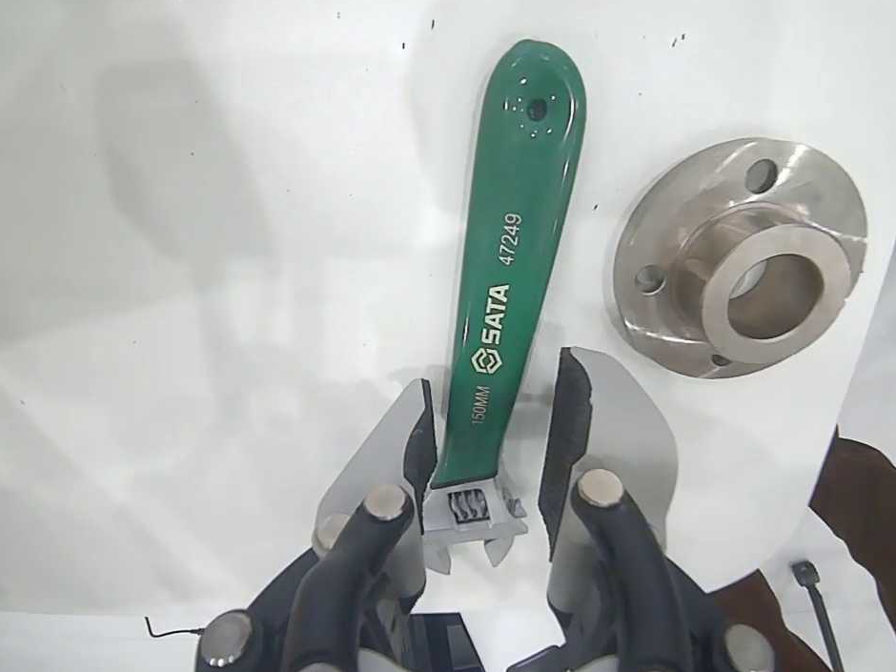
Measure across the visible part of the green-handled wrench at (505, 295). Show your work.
True size ≈ 12.9 cm
Endpoints: (471, 539), (542, 42)
Size in pixels = √((542 − 471)² + (539 − 42)²) = 502 px
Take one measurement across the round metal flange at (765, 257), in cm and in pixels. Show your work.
True size ≈ 5.6 cm
Endpoints: (616, 257), (863, 257)
Size in pixels = 863 − 616 = 247 px
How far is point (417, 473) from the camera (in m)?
0.10
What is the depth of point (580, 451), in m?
0.09
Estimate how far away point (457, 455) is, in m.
0.14
